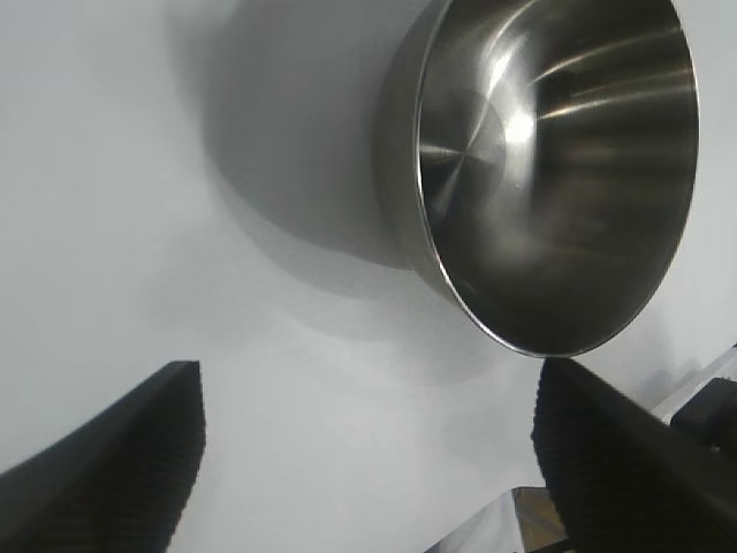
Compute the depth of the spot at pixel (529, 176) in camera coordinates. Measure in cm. 33 cm.
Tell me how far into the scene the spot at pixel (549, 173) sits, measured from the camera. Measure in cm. 33 cm.
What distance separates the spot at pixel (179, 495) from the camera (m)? 0.11 m.
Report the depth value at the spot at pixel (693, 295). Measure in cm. 49 cm.
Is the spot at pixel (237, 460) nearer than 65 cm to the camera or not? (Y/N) Y.
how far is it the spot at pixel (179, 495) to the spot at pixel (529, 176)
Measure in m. 0.27 m.
